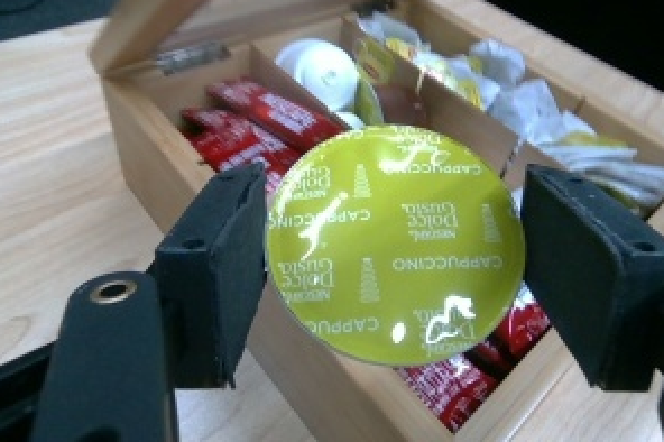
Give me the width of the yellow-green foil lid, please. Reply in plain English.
In reality, the yellow-green foil lid is 4.7 cm wide.
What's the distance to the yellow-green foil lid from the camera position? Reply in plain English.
The yellow-green foil lid is at a depth of 8.8 cm.
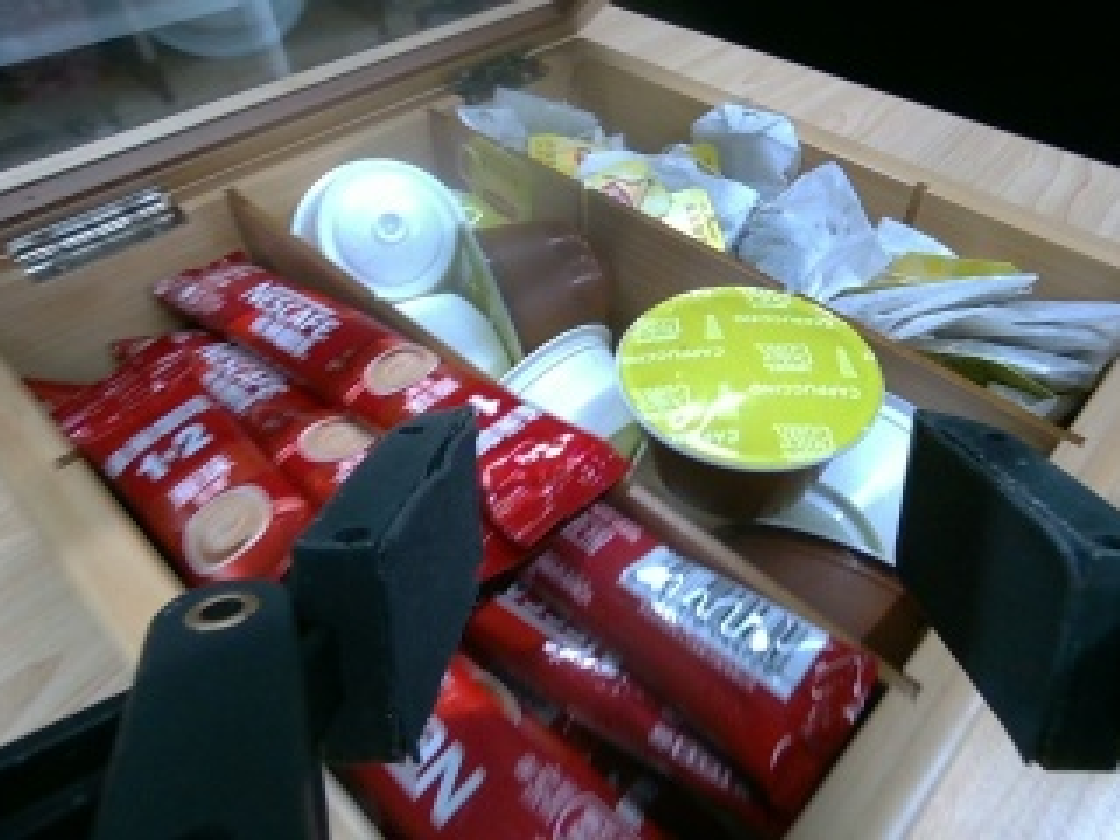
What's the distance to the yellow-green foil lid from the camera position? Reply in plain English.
The yellow-green foil lid is at a depth of 14.8 cm.
